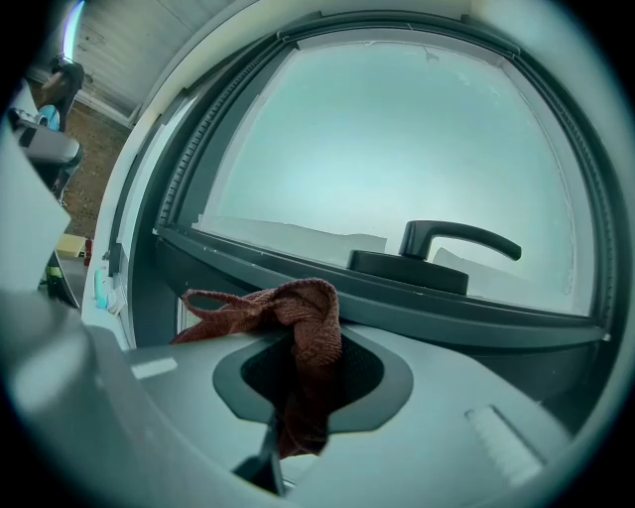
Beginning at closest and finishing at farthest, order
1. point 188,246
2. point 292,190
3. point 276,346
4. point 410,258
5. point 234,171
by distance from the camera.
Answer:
point 276,346
point 410,258
point 188,246
point 292,190
point 234,171

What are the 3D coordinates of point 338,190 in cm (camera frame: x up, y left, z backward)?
(7.8, -2.9, -19.1)

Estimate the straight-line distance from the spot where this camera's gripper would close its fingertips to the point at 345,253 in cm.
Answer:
9.2

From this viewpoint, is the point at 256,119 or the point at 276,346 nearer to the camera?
the point at 276,346

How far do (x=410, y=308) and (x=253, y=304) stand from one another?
0.106 metres

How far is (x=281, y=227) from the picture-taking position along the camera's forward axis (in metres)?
0.209

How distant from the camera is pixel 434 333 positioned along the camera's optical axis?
0.075 metres

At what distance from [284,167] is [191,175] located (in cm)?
20.3

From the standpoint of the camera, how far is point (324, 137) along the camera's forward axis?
0.212 m

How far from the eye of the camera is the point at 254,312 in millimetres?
85

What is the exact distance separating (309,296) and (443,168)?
235 millimetres

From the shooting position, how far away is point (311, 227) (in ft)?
0.640

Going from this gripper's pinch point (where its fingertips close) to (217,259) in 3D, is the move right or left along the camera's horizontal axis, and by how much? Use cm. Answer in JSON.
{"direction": "left", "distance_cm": 9.2}

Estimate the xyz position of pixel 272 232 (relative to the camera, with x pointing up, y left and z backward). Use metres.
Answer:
(0.024, 0.066, -0.213)

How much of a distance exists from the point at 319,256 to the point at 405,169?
6.44 inches

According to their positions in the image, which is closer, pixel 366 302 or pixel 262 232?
pixel 366 302

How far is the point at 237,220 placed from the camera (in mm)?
240

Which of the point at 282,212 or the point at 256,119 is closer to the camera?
the point at 282,212

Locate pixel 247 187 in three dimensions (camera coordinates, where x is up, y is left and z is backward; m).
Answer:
(0.113, 0.127, -0.245)

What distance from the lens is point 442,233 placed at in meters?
0.117

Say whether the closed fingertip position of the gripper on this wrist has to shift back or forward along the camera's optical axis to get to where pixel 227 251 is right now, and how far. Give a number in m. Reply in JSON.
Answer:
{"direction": "forward", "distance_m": 0.044}

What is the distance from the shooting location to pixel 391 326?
0.083m

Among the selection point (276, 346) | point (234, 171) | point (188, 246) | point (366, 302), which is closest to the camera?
point (276, 346)

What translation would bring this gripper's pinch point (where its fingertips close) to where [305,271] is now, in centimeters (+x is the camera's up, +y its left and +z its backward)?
(3.4, 0.3, -1.7)

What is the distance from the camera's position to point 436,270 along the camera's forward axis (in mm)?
111

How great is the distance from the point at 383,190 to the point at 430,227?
0.080 m

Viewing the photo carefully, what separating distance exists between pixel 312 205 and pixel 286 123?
0.678ft
